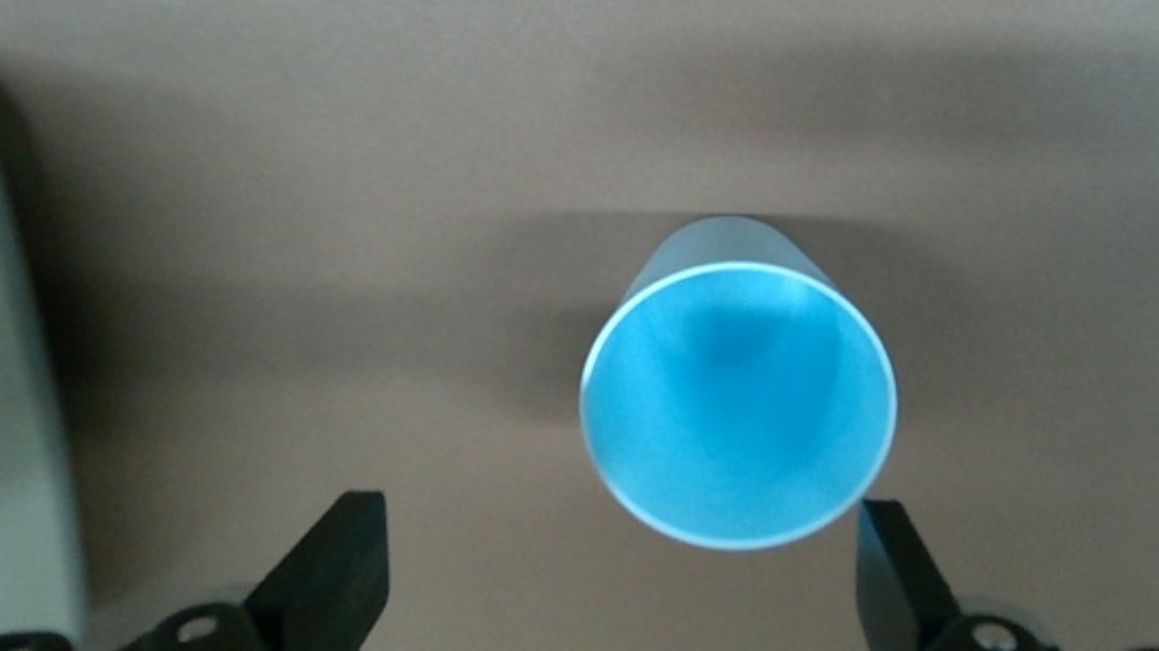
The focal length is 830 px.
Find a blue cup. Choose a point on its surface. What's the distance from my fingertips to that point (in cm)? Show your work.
Where the fingertips would meet: pixel (623, 545), depth ≈ 16.4 cm
Blue cup: pixel (738, 384), depth ≈ 27.1 cm
Ahead = object depth − fingertip depth = 27.1 − 16.4 = 10.7 cm
Right of the fingertips ≈ 3.1 cm
Down from the fingertips ≈ -1.3 cm
Straight-line distance = √(ahead² + right² + down²) = √(10.7² + 3.1² + (-1.3)²) = 11.2 cm
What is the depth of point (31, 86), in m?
0.266
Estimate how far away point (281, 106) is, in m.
0.266
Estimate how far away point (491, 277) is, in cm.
28.1
